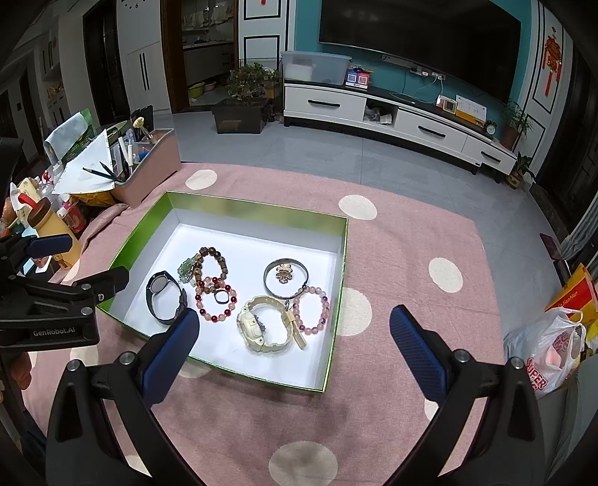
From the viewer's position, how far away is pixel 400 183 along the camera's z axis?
129.3 centimetres

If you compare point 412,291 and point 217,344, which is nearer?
point 217,344

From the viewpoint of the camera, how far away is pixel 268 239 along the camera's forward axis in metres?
0.347

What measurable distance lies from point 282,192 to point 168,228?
8.65 inches

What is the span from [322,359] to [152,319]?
226 millimetres

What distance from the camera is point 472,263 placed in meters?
0.337

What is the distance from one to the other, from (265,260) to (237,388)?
180 mm

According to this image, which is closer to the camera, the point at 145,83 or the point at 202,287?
the point at 202,287

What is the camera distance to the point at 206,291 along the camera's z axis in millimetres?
285

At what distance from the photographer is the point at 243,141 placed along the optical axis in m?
1.528

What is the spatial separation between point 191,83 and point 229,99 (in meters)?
1.395

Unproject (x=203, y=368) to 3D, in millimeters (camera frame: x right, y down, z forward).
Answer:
(-108, 148, 225)

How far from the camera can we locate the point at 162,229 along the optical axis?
32.3cm

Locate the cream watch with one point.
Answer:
(267, 327)

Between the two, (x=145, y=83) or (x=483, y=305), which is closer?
(x=483, y=305)

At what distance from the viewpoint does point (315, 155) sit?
1424 millimetres

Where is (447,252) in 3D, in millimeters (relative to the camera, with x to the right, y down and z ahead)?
(276, 18, 352)

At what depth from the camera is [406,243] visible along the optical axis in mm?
360
